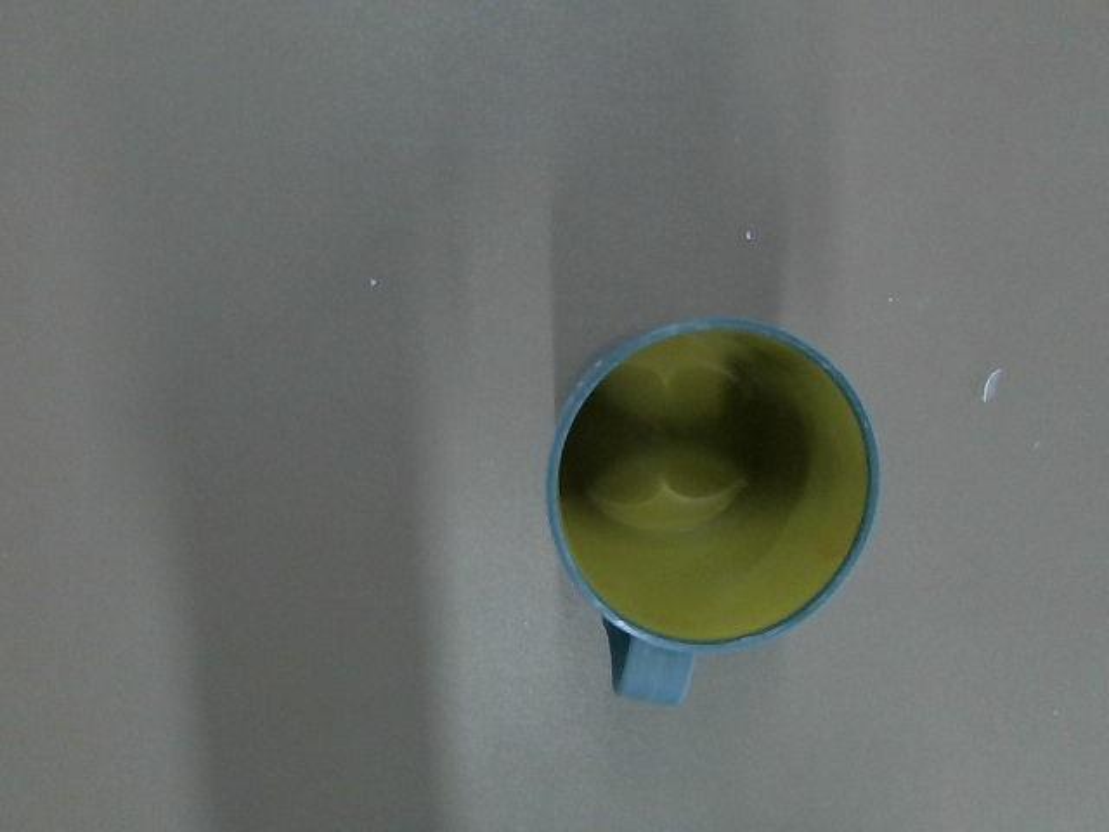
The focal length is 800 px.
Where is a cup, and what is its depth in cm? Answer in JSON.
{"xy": [713, 477], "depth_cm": 29.5}
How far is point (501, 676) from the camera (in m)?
0.304
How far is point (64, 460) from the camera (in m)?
0.295
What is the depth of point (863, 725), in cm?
30.7
